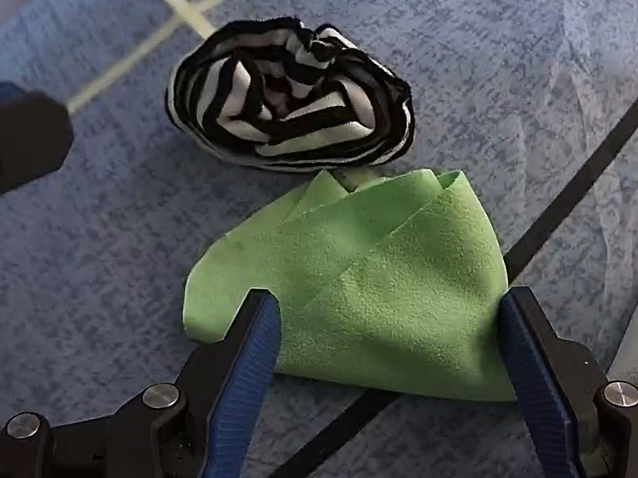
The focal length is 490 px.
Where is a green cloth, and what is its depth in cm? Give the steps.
Location: (385, 276)
Opposite edges: (346, 383), (360, 184)
Apparent size = √((360 - 346)² + (383 - 184)²) = 199 px
True size ≈ 5.1 cm
Distance from the camera = focal length × true size / apparent size = 490 × 5.1 / 199 = 12.6 cm
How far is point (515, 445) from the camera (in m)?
0.11
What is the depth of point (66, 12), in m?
0.20
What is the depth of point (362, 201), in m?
0.13
